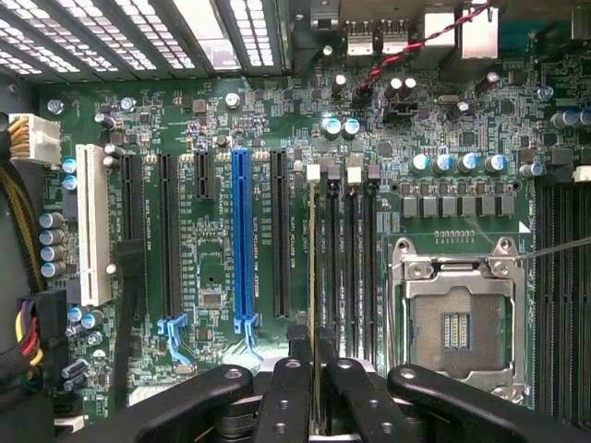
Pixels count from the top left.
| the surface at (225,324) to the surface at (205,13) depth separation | 0.066 m. |
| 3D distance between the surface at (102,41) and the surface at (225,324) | 0.153 m. |
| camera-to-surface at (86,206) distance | 0.193 m. |
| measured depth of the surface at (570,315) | 0.198 m. |
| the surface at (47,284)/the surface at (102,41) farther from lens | The surface at (47,284). |
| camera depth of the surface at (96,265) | 0.193 m. |
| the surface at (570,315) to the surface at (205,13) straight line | 0.236 m. |
